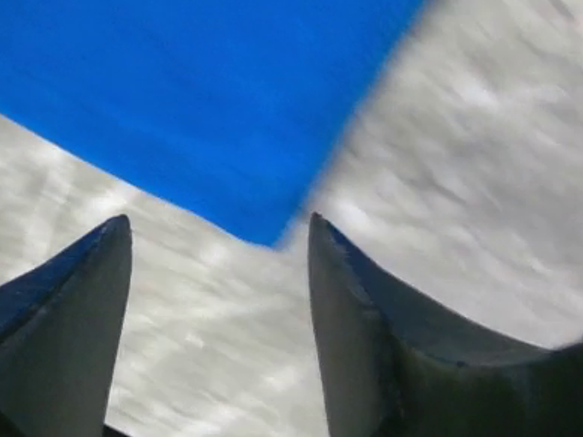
[request] Does the point at (x=559, y=126) lie beyond 30 inches of the camera?
[reply] No.
[request] Does the point at (x=186, y=138) lie beyond 30 inches of the camera?
[reply] No.
[request] Does the point at (x=240, y=193) lie beyond 6 inches of the camera?
[reply] Yes.
[request] Does the point at (x=270, y=331) lie beyond 6 inches of the camera?
[reply] Yes.
[request] Does the point at (x=559, y=75) lie beyond 8 inches of the camera?
[reply] Yes.
